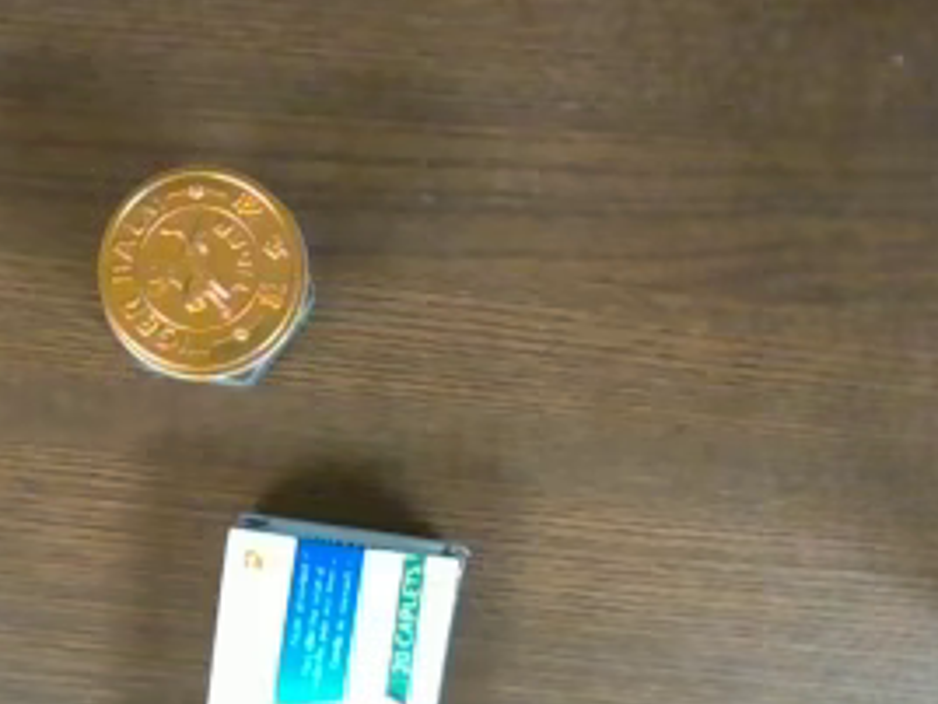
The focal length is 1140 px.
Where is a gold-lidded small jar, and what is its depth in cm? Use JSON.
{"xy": [201, 257], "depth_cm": 21.3}
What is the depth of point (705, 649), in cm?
26.8
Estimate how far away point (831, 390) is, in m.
0.268
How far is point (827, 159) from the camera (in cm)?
26.8
